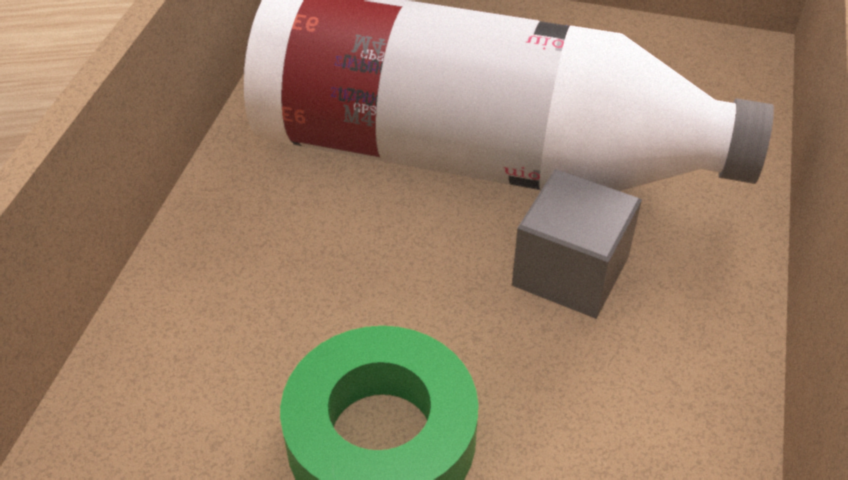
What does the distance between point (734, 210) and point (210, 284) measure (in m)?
0.204

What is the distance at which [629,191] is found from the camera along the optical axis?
398mm

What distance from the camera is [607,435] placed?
32.3 centimetres

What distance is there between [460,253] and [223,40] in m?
0.140

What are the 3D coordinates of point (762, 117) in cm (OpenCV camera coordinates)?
(12.1, -4.4, 35.7)

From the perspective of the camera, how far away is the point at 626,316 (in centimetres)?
35.5

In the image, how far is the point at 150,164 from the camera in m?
0.376

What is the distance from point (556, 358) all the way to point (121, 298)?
15.8 cm

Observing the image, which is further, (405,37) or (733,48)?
(733,48)

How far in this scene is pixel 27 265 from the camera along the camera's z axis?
1.010 ft

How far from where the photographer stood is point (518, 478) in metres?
0.312

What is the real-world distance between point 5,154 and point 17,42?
0.259 ft

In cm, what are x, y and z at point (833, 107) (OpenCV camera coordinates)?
(14.2, -4.6, 34.6)

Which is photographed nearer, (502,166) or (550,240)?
(550,240)

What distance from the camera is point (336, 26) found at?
36.9 centimetres

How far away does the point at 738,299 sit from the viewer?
0.360m

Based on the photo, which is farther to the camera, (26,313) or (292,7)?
(292,7)

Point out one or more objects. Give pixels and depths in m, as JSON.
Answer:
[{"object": "bottle", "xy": [487, 96], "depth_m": 0.356}]
